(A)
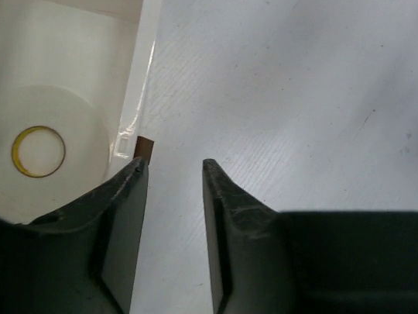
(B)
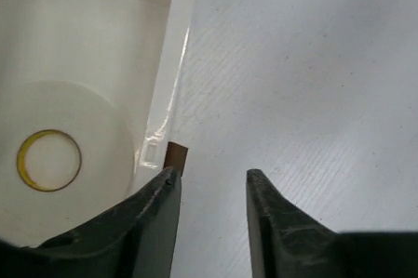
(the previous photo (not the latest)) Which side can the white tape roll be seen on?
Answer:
left
